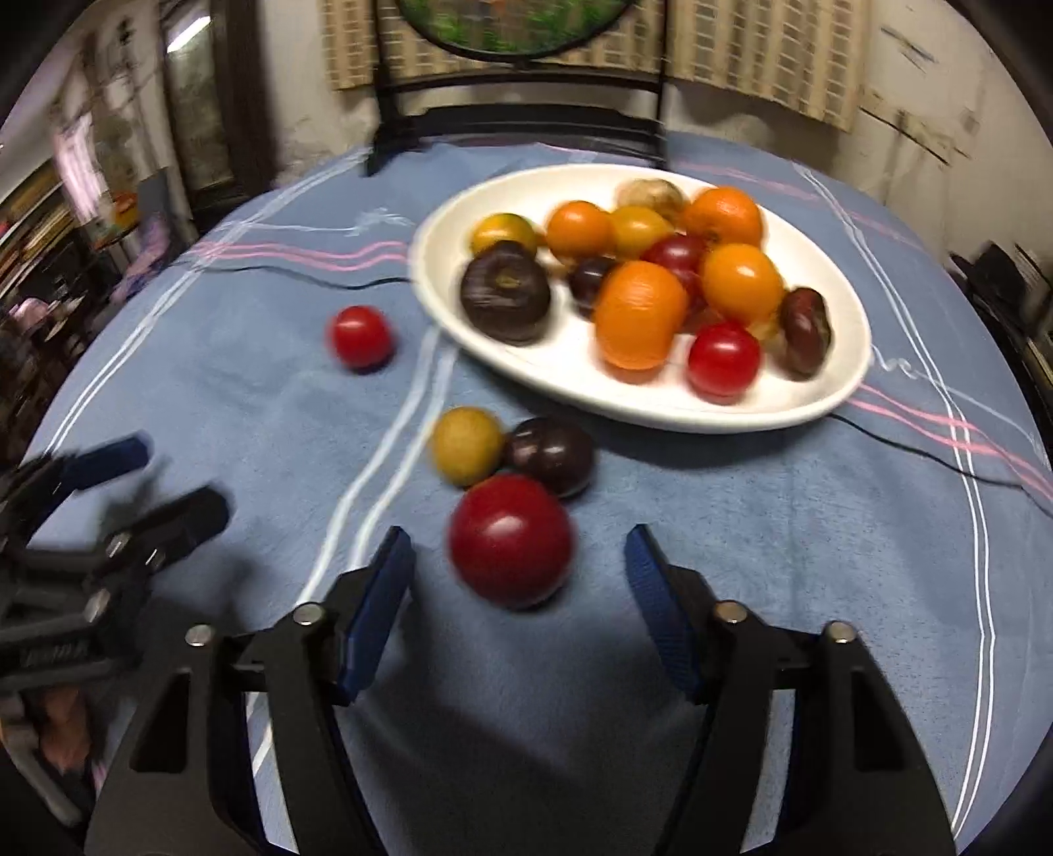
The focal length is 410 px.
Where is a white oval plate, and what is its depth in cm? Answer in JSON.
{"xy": [619, 400], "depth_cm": 12.3}
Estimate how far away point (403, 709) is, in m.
0.099
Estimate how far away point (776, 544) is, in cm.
12.4
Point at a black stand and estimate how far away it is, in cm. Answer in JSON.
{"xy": [400, 132], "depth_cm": 40.8}
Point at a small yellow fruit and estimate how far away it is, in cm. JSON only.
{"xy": [466, 444], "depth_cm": 13.5}
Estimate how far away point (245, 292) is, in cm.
23.9
